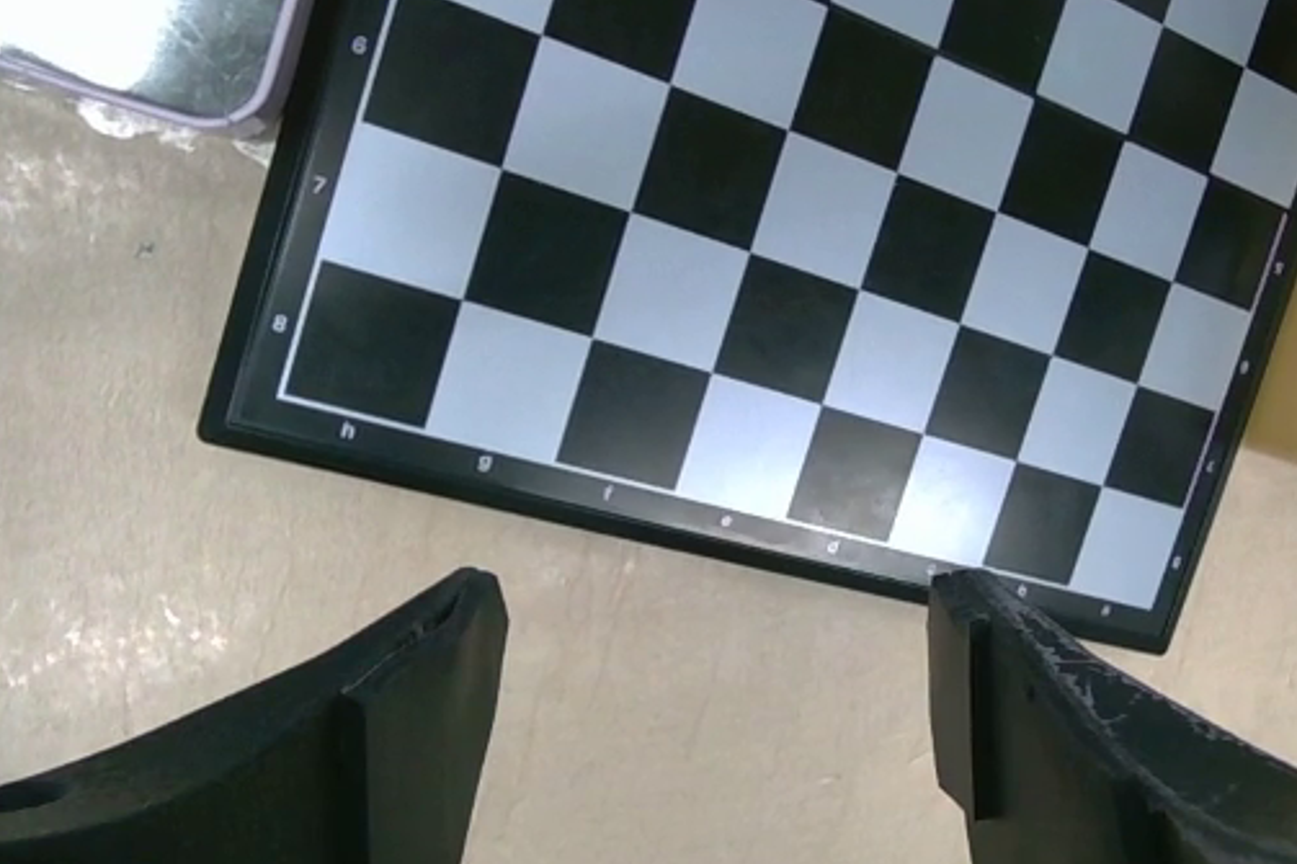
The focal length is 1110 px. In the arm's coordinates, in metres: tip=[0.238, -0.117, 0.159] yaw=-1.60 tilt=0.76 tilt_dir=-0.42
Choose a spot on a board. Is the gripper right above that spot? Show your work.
Board: at (821, 107)
Going straight down, the gripper lands at: (569, 438)
Gap right in the picture ≈ 0.064 m
Gap up in the picture ≈ 0.081 m
Picture right, in the arm's axes = (cos(yaw), sin(yaw)) = (cos(-1.60), sin(-1.60)) = (-0.029, -1.000)
Picture up, in the arm's axes = (-sin(yaw), cos(yaw)) = (1.000, -0.029)
Move = gap right · picture right + gap up · picture up = 0.064 · (-0.029, -1.000) + 0.081 · (1.000, -0.029) = (0.079, -0.066) m
Target = tip + move = (0.238, -0.117) + (0.079, -0.066) = (0.317, -0.183) m
Distance to move = √(0.079² + (-0.066)²) = 0.103 m
Lined up (within 0.02 m)? 0.103 ≥ 0.02, so no
